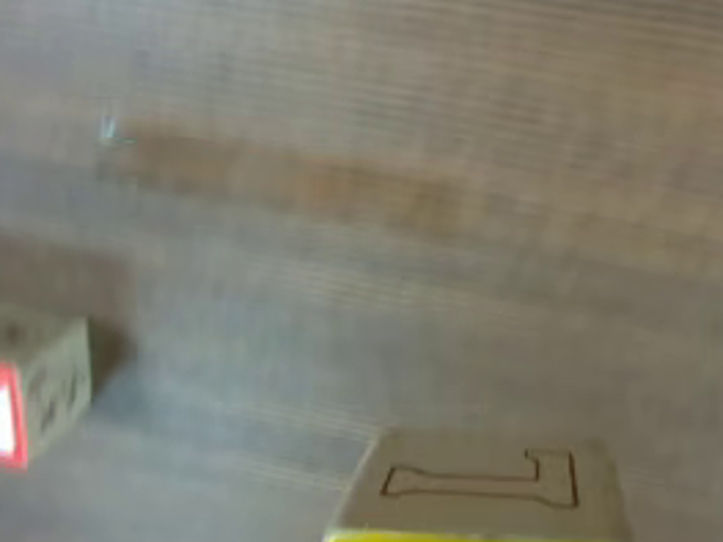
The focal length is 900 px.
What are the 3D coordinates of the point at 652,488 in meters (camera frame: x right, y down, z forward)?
(0.075, 0.056, 0.220)

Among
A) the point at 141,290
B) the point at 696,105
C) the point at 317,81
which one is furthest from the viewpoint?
the point at 141,290

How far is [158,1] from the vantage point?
20.7 cm

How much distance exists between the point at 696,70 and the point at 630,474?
10.3 cm

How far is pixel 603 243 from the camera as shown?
19.8 centimetres

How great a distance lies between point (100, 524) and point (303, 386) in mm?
88

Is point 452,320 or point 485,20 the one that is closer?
point 485,20

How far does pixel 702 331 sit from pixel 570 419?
0.040 meters

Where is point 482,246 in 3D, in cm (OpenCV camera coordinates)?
(2.9, -0.6, 20.7)

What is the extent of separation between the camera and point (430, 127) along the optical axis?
200mm

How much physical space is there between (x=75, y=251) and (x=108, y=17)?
0.062 meters

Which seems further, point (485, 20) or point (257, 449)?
point (257, 449)

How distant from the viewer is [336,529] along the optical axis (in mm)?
84

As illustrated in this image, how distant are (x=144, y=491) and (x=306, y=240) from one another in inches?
3.89

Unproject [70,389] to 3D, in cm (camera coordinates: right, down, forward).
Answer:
(-7.5, 3.1, 24.5)

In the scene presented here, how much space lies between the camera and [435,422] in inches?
9.08

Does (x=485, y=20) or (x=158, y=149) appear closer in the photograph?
(x=485, y=20)

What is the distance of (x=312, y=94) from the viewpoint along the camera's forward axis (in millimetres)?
205

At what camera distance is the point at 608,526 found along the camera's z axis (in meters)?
0.082

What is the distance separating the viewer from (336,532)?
3.30 inches

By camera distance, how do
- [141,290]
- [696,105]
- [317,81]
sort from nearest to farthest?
[696,105] → [317,81] → [141,290]

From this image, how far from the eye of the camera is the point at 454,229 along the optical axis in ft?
0.682

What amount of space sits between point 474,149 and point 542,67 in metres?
0.024
